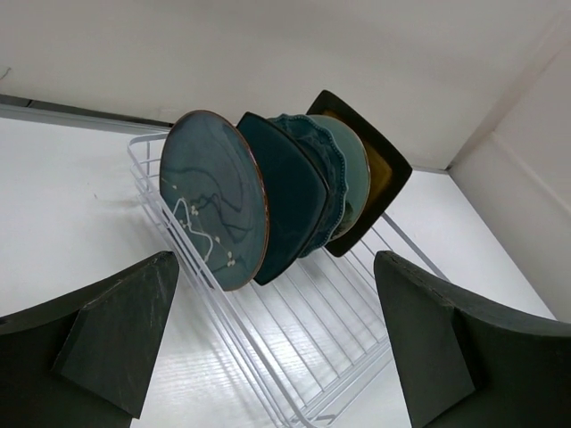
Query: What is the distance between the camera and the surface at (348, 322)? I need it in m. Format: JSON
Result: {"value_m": 0.527}
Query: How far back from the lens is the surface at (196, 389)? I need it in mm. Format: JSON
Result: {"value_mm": 390}
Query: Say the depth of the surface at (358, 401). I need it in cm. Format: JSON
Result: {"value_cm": 45.2}
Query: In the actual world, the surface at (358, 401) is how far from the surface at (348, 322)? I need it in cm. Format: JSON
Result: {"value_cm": 11.1}
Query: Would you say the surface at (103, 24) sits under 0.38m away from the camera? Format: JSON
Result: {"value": false}
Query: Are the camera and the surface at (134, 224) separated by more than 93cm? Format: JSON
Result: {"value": false}
